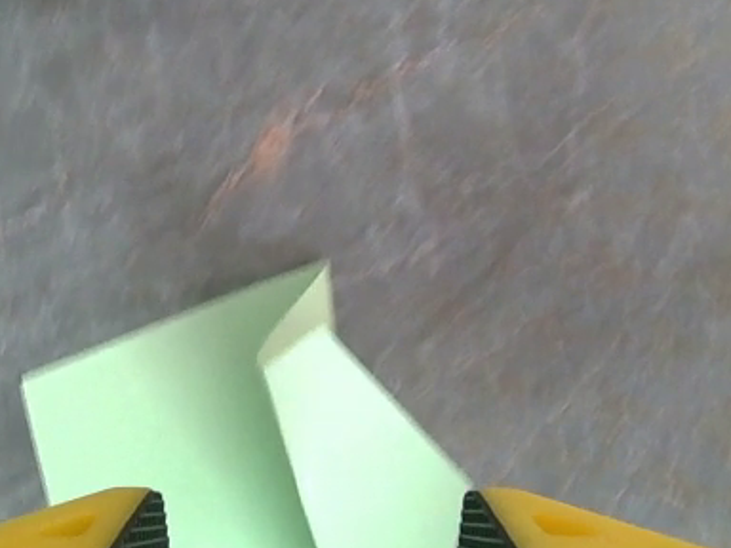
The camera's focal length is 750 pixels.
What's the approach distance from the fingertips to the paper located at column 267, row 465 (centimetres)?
9.2cm
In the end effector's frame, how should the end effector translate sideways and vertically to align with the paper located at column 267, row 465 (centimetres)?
left: 1.3cm, down: 7.5cm
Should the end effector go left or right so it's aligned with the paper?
left
